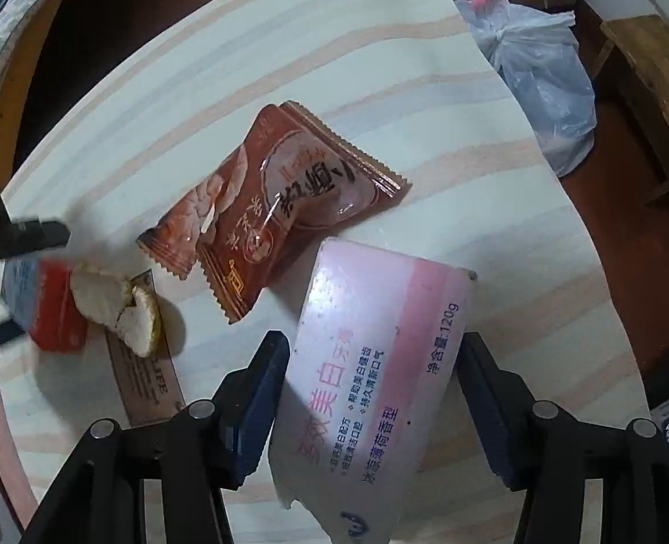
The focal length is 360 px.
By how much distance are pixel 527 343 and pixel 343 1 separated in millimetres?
186

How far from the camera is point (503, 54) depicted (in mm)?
409

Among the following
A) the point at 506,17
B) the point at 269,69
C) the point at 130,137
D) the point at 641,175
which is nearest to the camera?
the point at 269,69

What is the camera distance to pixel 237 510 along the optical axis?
14.0 centimetres

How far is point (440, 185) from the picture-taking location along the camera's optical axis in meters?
0.130

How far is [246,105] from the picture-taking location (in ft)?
0.515

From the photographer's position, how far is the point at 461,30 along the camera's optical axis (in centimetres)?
13.8

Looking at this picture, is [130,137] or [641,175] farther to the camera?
[641,175]

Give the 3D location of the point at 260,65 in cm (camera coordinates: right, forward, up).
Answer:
(-4.0, 15.8, 10.3)

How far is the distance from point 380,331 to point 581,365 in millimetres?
85

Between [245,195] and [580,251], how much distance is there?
0.128 m

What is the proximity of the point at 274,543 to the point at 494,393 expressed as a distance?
13.3 cm

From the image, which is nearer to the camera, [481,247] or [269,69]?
[481,247]

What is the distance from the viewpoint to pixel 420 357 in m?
0.091

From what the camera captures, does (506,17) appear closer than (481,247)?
No

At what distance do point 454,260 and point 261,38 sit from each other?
0.152m

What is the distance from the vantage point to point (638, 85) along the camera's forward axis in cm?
33.1

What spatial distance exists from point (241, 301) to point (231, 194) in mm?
36

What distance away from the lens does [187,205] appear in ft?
0.412

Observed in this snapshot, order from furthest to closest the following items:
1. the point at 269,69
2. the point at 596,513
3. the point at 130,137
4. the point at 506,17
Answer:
the point at 506,17 → the point at 130,137 → the point at 269,69 → the point at 596,513

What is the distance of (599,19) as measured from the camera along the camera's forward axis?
41.5cm

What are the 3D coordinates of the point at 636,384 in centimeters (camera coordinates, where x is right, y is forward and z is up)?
(12.1, 10.3, -5.0)

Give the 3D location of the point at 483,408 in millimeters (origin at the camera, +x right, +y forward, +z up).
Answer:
(37, 82, -36)
